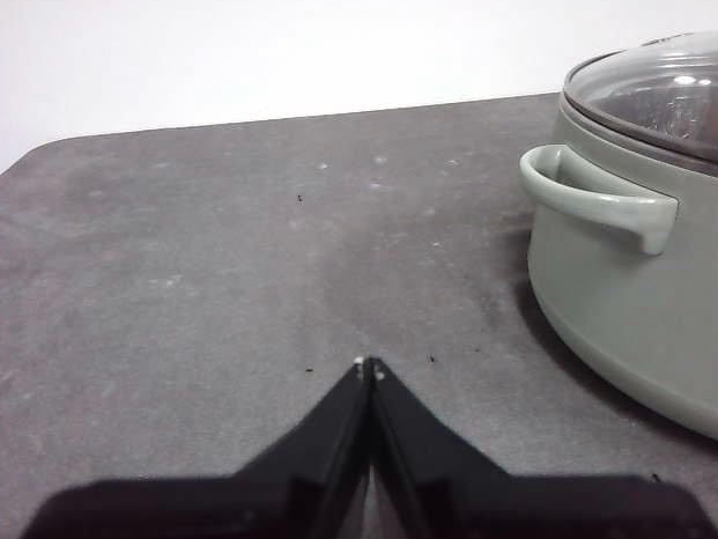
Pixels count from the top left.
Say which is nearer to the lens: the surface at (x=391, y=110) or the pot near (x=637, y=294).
the pot near (x=637, y=294)

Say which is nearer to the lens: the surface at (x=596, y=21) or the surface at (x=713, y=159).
the surface at (x=713, y=159)

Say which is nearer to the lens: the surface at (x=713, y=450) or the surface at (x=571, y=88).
the surface at (x=713, y=450)

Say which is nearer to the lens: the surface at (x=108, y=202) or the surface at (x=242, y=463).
the surface at (x=242, y=463)

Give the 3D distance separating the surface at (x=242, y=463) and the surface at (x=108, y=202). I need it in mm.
approx. 370 mm

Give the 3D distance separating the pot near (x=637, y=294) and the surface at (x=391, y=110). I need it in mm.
approx. 570 mm

